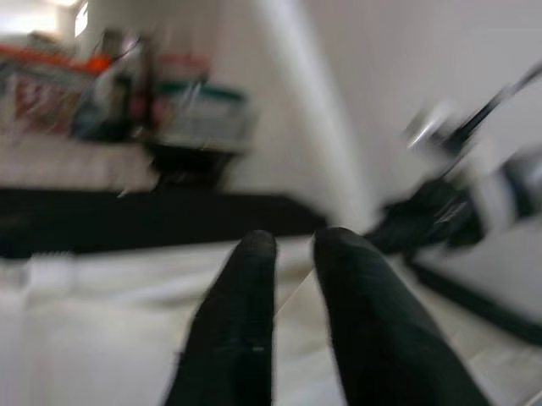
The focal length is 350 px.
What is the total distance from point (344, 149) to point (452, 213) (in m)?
0.611

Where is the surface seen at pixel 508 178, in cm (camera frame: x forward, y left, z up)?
(28.5, -19.4, 2.0)

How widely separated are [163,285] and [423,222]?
0.267 m

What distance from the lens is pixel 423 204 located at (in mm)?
316

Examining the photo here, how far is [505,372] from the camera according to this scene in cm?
34.8

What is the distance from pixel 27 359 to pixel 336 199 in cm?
76.1

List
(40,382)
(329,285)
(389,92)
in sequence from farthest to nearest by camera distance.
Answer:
(389,92), (40,382), (329,285)

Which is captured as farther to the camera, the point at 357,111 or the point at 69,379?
the point at 357,111

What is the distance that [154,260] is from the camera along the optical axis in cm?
39.7

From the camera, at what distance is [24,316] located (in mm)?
284

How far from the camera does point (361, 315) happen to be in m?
0.064

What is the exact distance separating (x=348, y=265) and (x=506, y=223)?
0.286 metres

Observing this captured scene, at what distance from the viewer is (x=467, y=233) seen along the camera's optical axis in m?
0.309

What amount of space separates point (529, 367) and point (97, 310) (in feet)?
1.407

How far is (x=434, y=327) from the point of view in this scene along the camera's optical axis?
6.1cm

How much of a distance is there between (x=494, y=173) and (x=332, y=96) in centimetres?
68.5

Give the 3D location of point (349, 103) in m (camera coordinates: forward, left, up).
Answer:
(0.882, -0.191, 0.254)

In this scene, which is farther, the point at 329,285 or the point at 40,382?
the point at 40,382

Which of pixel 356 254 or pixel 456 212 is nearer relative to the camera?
pixel 356 254

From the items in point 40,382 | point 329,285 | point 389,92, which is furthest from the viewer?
point 389,92

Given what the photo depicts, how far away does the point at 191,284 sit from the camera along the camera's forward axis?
0.373 metres

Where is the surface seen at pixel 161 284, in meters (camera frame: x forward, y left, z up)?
(0.363, 0.120, -0.086)

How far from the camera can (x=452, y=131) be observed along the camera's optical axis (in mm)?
307
